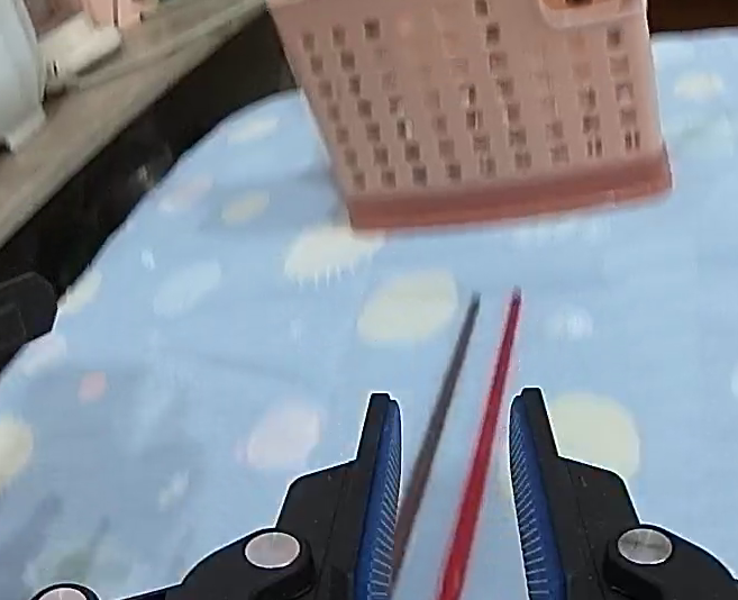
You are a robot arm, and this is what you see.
Query: So how far away from us is the spot at 270,215 in this picture?
(a) 46cm
(b) 100cm
(c) 21cm
Result: (a)
Query: Compute the depth of the spot at 485,274 in camera coordinates.
(a) 34cm
(b) 51cm
(c) 22cm
(d) 77cm
Result: (a)
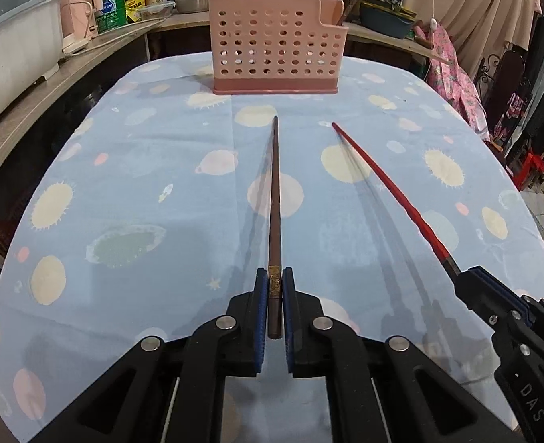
Query: So how far away from us is the spot at 440,212 in this picture?
(a) 20cm
(b) 37cm
Result: (a)
Query: Compute the depth of the spot at 127,127 in camera coordinates.
(a) 26cm
(b) 47cm
(c) 85cm
Result: (a)
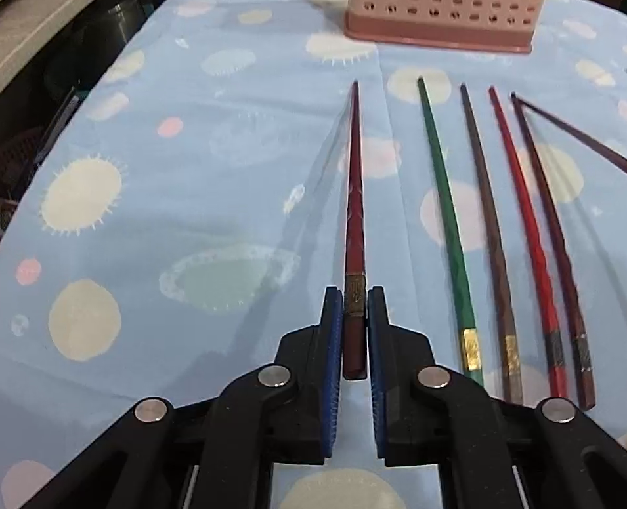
Query: So how far away from us is the spot at 423,351 in this picture?
(a) 3cm
(b) 9cm
(c) 6cm
(d) 5cm
Result: (b)
Query: Compute the depth of the spot at 102,97 in camera coordinates.
(a) 51cm
(b) 28cm
(c) 9cm
(d) 16cm
Result: (b)
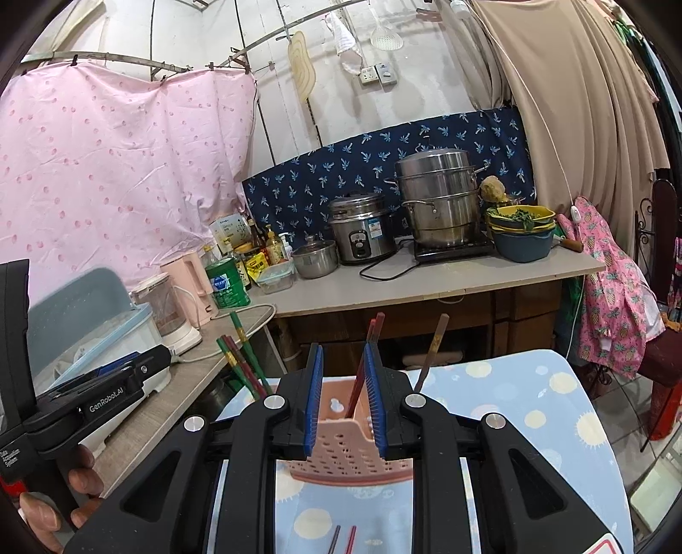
Query: So how far away from us is the spot at 210,452 in this picture?
(a) 6cm
(b) 4cm
(c) 2cm
Result: (a)
Query: Compute the depth of the spot at 132,284 in camera coordinates.
(a) 40cm
(b) 66cm
Result: (b)
